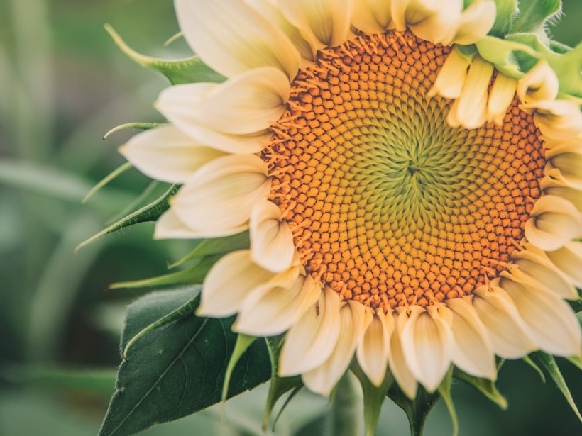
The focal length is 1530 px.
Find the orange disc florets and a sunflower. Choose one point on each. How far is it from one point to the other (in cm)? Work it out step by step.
Orange disc florets: at (398, 178), depth ~ 42.7 cm
Sunflower: at (382, 165), depth ~ 42.4 cm
Gap in the image plane ~ 0.6 cm
Depth gap = 42.7 - 42.4 = 0.3 cm
Distance = sqrt(gap in the image plane**2 + depth gap**2) = sqrt(0.6**2 + 0.3**2) = 0.7 cm
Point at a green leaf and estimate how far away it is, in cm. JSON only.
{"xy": [173, 366], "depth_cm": 39.6}
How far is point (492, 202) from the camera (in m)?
0.418
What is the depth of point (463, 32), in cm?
40.2
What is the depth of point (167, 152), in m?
0.396
